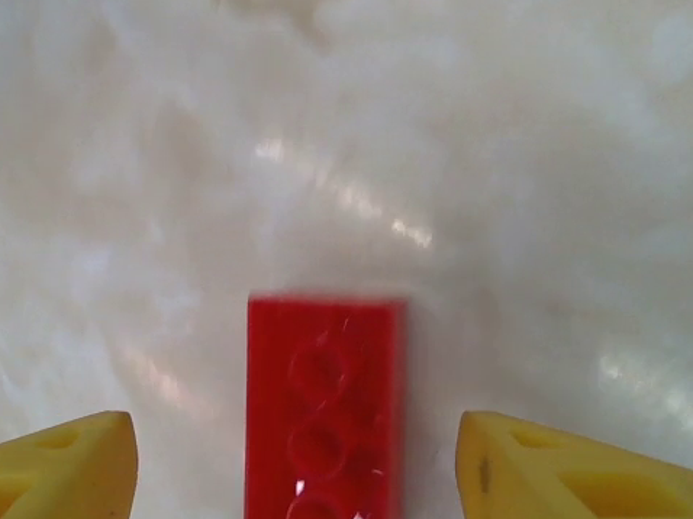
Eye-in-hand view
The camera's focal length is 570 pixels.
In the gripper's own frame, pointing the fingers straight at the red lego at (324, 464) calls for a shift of 0.006 m right and 0.024 m down.
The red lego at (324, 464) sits 0.029 m from the gripper's fingertips.
